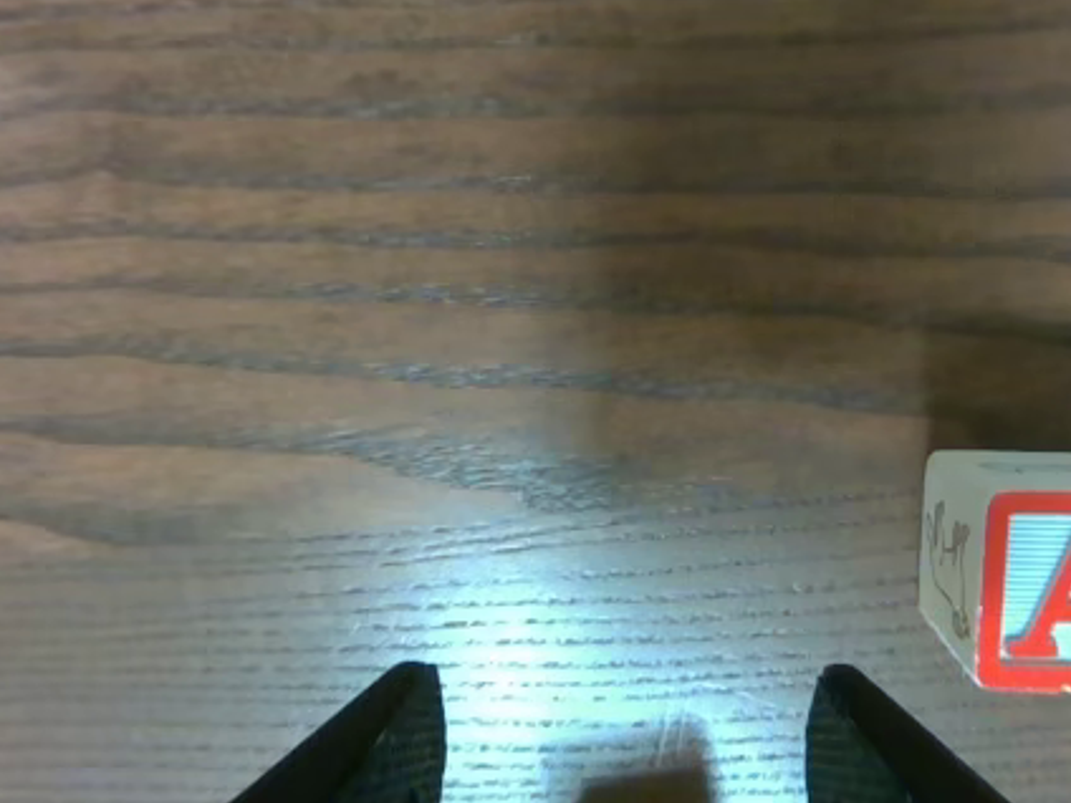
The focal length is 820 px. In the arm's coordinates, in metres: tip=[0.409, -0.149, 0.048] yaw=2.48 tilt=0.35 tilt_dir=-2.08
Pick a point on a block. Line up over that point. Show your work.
Block: at (1057, 531)
Where the gripper would land: (628, 566)
Offset right in the picture ≈ 0.061 m
Offset up in the picture ≈ 0.017 m
Picture right, in the arm's axes = (cos(yaw), sin(yaw)) = (cos(2.48), sin(2.48)) = (-0.789, 0.614)
Picture up, in the arm's axes = (-sin(yaw), cos(yaw)) = (-0.614, -0.789)
Move = offset right × picture right + offset up × picture up = 0.061 × (-0.789, 0.614) + 0.017 × (-0.614, -0.789) = (-0.059, 0.024) m
New position = tip + move = (0.409, -0.149) + (-0.059, 0.024) = (0.350, -0.125) m
Length of the move = √((-0.059)² + 0.024²) = 0.064 m
Lined up already (within 0.02 m)? 0.064 ≥ 0.02, so no
